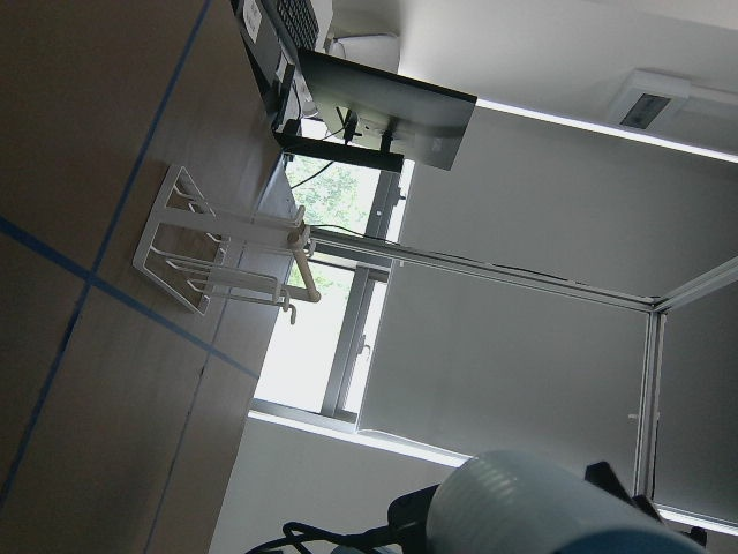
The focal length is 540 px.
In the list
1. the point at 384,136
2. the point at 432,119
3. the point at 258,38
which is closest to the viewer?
the point at 258,38

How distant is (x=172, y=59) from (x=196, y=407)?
1.849 feet

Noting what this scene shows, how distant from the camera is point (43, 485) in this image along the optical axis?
1.716 feet

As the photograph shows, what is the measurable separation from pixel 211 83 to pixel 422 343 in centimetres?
200.0

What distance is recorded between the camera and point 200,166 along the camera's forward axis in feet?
2.350

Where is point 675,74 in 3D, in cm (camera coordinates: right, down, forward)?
(130.4, -87.7, 227.7)

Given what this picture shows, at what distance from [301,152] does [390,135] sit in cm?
19.7

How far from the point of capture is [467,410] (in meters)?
2.496

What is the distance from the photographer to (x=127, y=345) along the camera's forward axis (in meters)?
0.630

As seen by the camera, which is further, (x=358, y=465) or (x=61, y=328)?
(x=358, y=465)

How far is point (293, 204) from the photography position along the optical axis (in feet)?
4.080

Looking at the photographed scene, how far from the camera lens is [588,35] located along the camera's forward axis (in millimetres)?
2180

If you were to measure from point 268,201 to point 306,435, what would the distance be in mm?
1508

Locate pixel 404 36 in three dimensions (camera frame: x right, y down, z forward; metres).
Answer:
(0.156, -1.097, 2.413)

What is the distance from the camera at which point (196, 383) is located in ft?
2.893

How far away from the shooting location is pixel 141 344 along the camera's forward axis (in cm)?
66.1

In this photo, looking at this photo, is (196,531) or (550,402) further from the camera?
(550,402)

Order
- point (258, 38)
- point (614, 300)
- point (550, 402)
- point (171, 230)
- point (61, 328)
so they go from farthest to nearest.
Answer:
1. point (550, 402)
2. point (614, 300)
3. point (258, 38)
4. point (171, 230)
5. point (61, 328)

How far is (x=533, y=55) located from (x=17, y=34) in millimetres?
2358

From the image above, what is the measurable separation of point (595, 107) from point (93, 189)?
8.578ft

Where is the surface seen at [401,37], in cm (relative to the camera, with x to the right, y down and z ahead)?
(14.7, -109.8, 242.6)

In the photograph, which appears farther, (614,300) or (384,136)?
(614,300)

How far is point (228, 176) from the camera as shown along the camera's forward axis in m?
0.819
